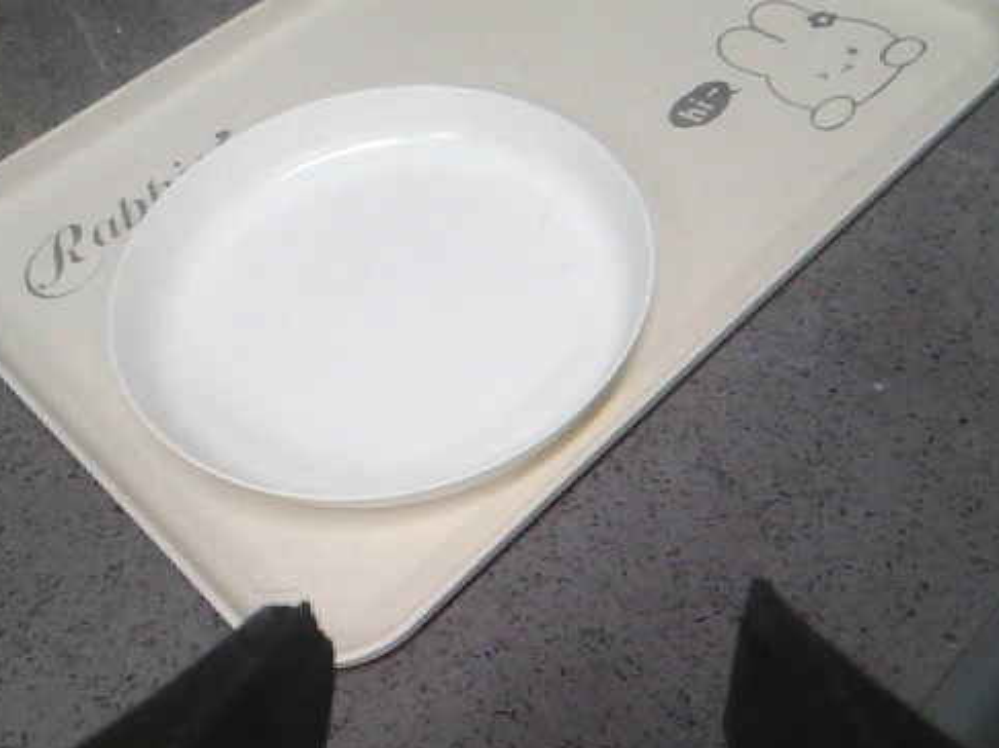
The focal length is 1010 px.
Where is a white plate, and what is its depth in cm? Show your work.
Location: (393, 286)
Opposite edges: (108, 330), (653, 262)
Span in pixels = √((653 - 108)² + (330 - 262)²) = 549 px
Physical span ≈ 18.3 cm
Distance from the camera = focal length · physical span / span in pixels = 1010 · 18.3 / 549 = 33.7 cm
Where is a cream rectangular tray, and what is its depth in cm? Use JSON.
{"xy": [755, 153], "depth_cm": 38.3}
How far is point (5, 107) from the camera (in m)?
0.443
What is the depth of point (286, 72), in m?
0.436
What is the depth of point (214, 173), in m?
0.377
